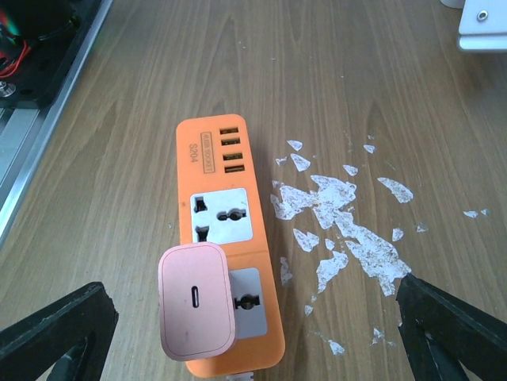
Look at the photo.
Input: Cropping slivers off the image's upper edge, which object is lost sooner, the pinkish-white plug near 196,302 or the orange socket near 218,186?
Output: the orange socket
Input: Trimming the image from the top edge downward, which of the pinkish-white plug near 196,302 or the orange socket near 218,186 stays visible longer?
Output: the pinkish-white plug
